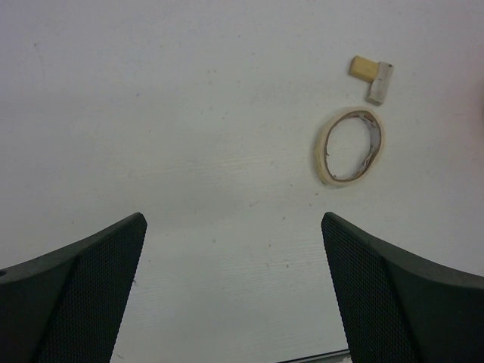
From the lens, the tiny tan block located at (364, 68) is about 14.5 inches away.
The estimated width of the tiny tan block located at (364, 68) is 1.0 inches.
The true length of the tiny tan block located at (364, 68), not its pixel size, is 1.4 inches.
